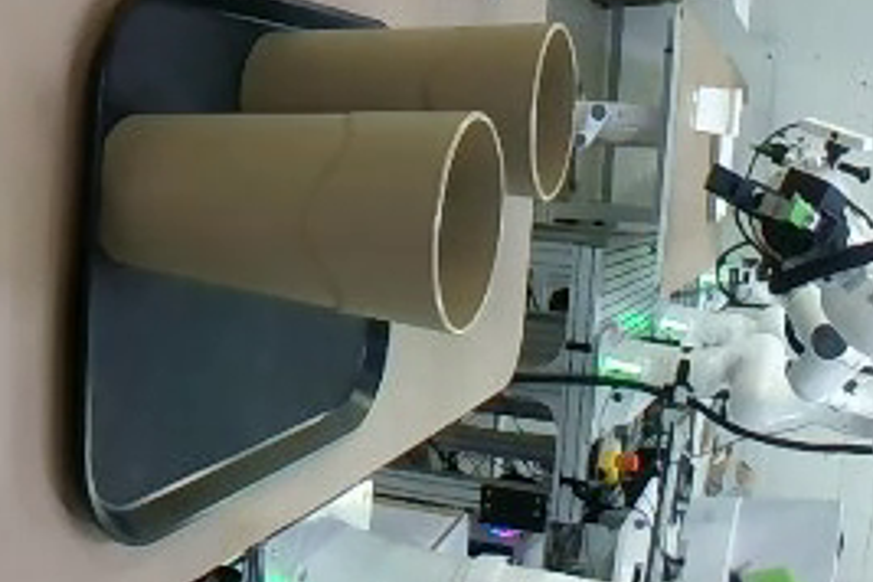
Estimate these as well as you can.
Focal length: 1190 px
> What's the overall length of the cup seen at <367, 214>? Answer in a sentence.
In the real world, the longest dimension of the cup seen at <367, 214> is about 16.8 centimeters.
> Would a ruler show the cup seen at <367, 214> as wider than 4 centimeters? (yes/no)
Yes
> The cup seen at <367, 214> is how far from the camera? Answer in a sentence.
The cup seen at <367, 214> appears at a camera distance of 42.7 centimeters.
